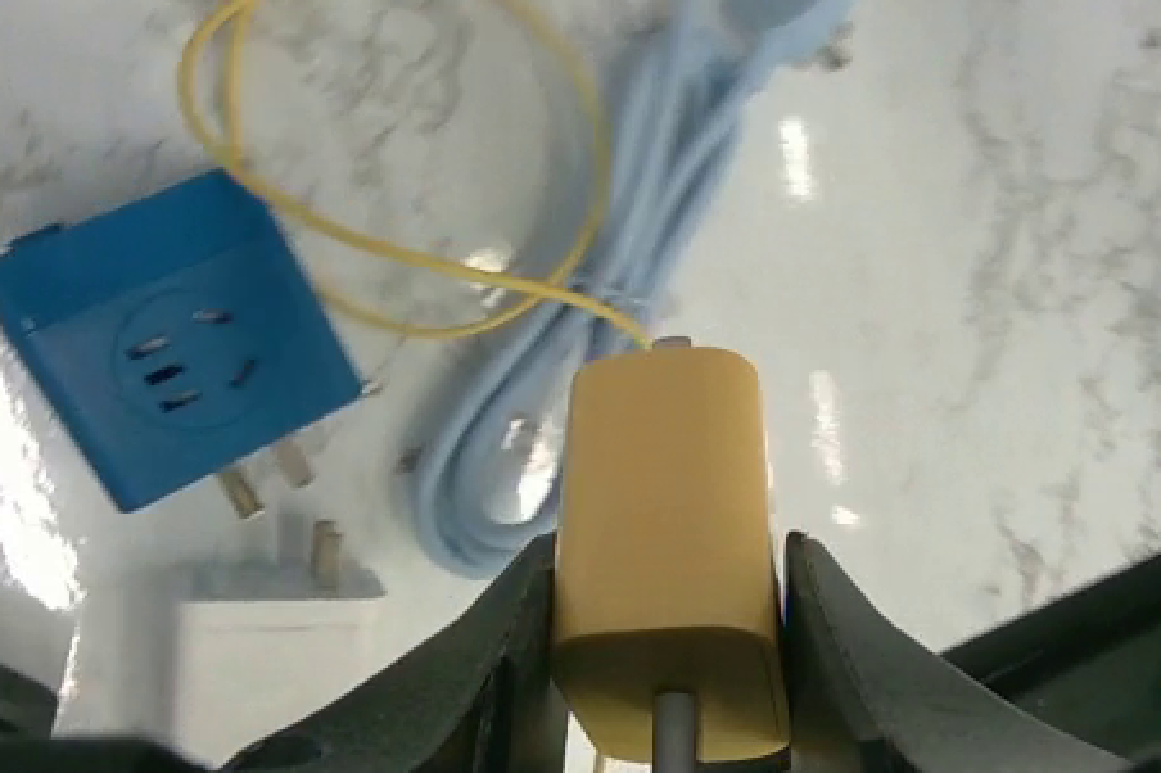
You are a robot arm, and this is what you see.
- From the camera's spot, on which side of the yellow plug should I tell someone to look for the blue cube socket, left or right?
- Left
- Which side of the image has the blue cube socket in it, right or left?
- Left
- If you convert top-origin pixel y to y-up coordinates using y' = height - y, which has the larger y', the yellow plug or the blue cube socket?
- The blue cube socket
